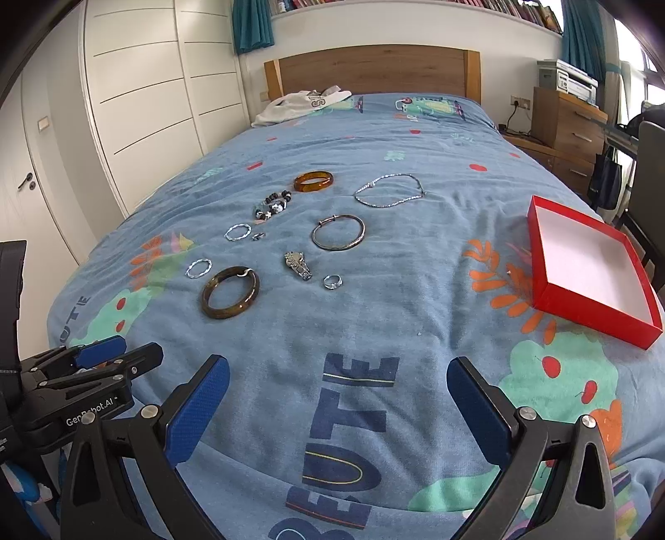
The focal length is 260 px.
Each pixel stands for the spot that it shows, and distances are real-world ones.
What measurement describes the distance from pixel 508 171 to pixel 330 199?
44.8cm

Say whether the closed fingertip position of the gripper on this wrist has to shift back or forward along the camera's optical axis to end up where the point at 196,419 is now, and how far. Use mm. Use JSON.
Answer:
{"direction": "back", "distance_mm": 58}

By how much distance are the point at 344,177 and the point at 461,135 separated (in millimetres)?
620

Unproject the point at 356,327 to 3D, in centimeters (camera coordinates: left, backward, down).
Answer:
(-1.6, -22.3, 3.9)

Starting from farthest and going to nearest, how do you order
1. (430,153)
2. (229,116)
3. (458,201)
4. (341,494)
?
(229,116)
(430,153)
(458,201)
(341,494)

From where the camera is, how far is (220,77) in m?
1.283

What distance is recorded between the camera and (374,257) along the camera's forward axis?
0.926 feet

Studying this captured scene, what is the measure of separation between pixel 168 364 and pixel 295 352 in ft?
0.461

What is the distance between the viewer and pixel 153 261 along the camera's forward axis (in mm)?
353

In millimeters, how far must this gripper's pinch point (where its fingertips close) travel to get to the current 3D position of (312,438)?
91

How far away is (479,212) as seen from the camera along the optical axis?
33.7 centimetres

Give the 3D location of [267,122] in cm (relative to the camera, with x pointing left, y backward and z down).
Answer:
(41.4, -124.8, -94.3)

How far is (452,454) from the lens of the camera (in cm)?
13.9

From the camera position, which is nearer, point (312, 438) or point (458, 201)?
point (312, 438)

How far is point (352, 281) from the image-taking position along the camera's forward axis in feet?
0.865

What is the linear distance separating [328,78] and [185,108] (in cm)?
100.8

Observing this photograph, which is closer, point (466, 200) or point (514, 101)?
point (466, 200)

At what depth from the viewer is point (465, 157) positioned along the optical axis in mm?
548

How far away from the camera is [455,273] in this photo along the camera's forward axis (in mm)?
250

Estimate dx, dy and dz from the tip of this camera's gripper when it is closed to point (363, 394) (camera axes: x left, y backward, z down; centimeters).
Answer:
(-1.9, -5.6, 5.0)

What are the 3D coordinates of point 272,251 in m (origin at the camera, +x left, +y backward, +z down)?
(0.087, -0.326, -0.041)

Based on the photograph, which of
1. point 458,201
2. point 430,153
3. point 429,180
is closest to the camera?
point 458,201

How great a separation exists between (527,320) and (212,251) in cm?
40.9

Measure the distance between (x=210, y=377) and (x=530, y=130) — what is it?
2268 mm

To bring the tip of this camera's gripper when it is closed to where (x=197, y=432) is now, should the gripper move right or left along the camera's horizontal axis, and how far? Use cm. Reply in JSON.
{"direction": "left", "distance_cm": 5.2}

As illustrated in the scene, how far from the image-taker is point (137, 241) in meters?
0.424

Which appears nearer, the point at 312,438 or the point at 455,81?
the point at 312,438
